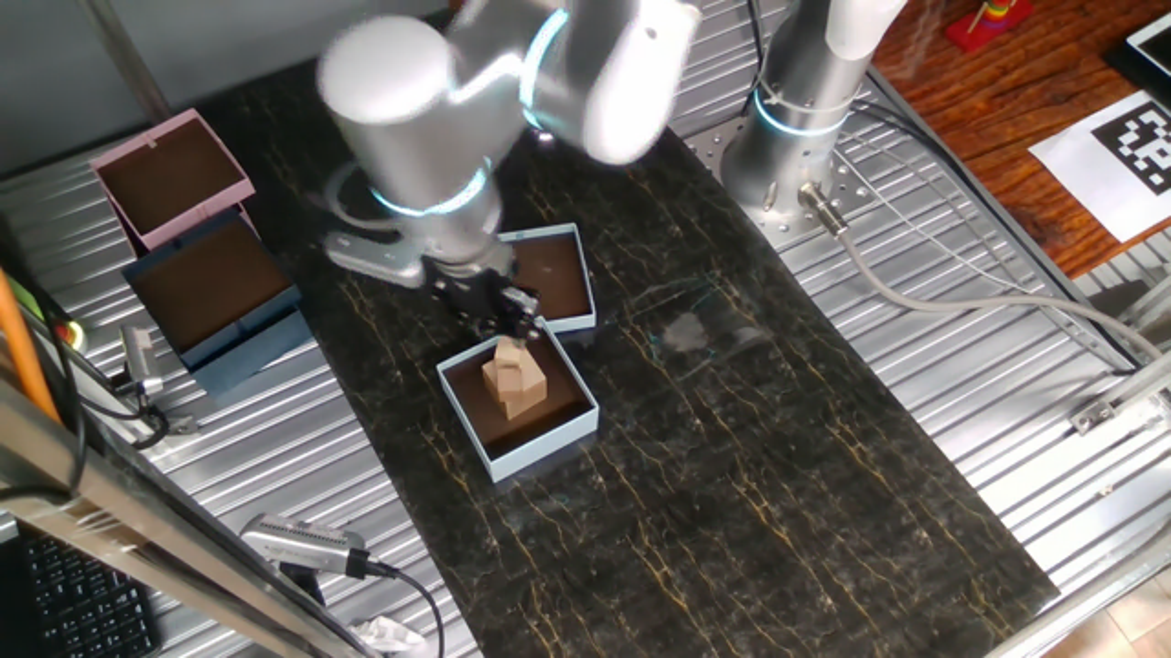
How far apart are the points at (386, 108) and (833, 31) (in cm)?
56.4
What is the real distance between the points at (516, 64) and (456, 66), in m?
0.049
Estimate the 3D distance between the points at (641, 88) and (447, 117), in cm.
14.3
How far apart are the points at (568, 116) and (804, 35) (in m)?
0.460
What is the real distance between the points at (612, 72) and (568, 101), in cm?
4.0
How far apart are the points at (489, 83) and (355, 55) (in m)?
0.101
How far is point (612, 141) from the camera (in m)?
0.627
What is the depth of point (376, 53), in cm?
56.4
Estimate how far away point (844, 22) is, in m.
0.906
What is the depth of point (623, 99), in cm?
60.8
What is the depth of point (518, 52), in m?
0.623
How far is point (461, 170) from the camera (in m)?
0.666
